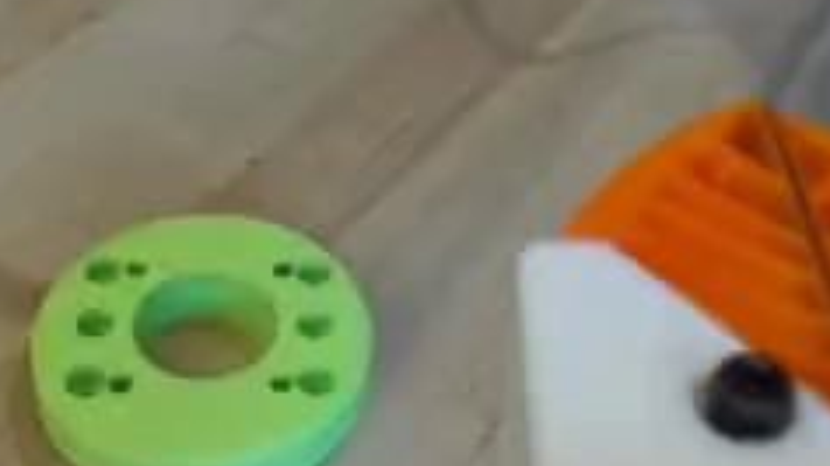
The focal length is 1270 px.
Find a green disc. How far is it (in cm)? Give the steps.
Pixel: (201, 352)
Edge pixels: (29, 362), (369, 362)
Apparent size = 369 - 29 = 340 px
True size ≈ 8.7 cm
Depth = focal length · true size / apparent size = 1270 · 8.7 / 340 = 32.5 cm
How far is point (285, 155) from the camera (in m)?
0.426
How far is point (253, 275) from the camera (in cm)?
35.7
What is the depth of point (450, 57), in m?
0.483
